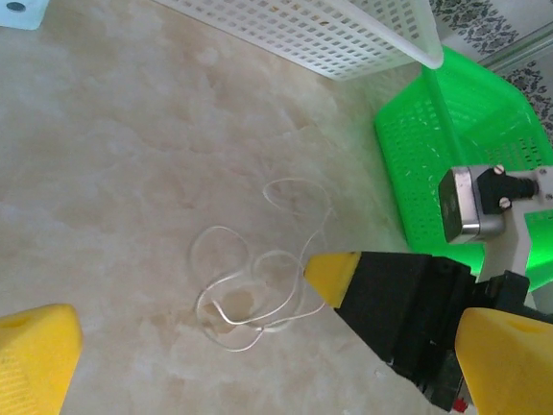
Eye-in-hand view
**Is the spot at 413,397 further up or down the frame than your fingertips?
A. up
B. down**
B.

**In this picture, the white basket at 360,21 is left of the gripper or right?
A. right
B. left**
A.

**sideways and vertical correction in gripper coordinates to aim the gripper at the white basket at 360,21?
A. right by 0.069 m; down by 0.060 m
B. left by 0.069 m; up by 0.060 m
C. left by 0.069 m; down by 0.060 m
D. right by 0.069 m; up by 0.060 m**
D.

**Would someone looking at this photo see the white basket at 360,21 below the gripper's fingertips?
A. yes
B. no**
B.

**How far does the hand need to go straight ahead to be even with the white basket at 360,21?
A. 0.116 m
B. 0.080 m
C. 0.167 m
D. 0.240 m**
D.

